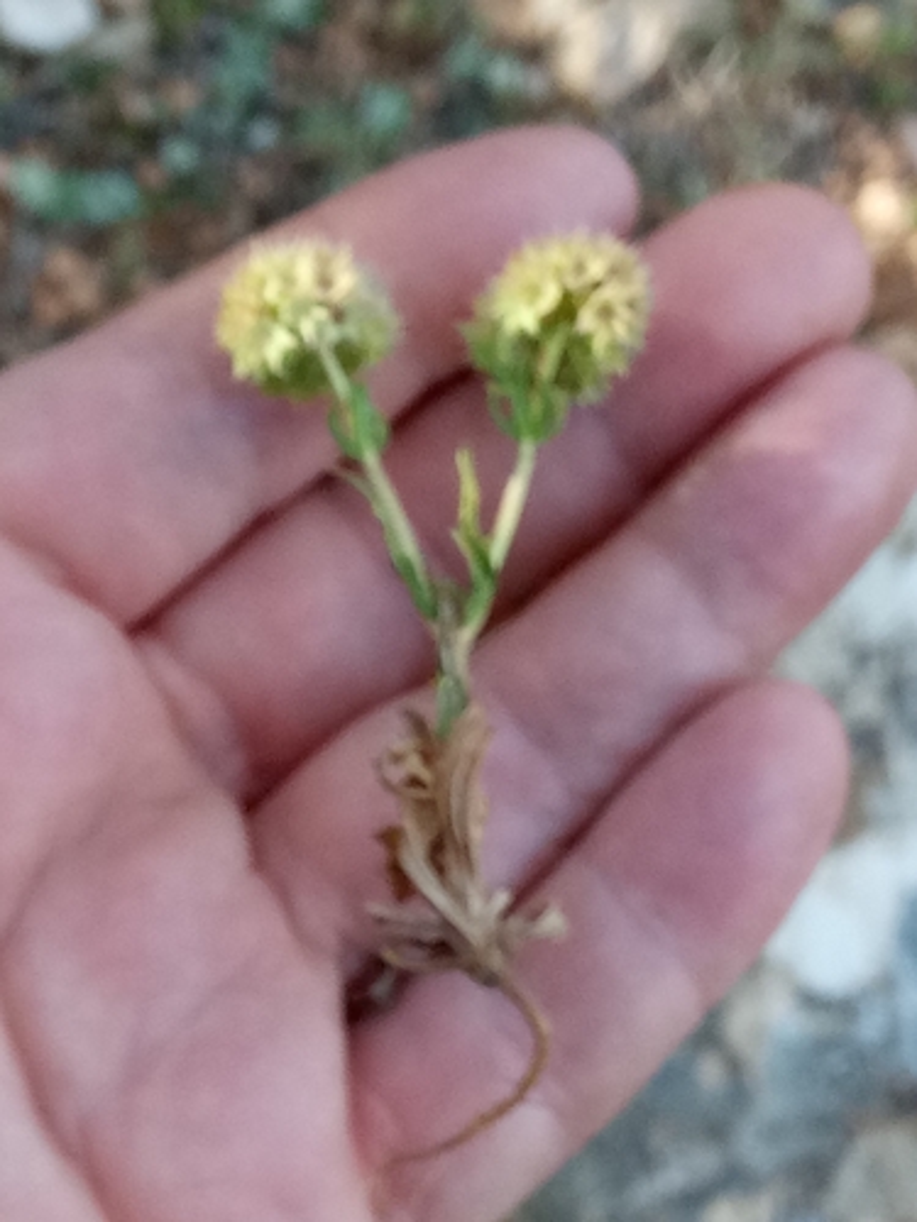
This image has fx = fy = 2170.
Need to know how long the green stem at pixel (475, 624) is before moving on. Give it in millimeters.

29 mm.

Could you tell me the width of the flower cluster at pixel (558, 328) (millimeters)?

15 mm.

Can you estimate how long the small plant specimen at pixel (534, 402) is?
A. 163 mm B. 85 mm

B

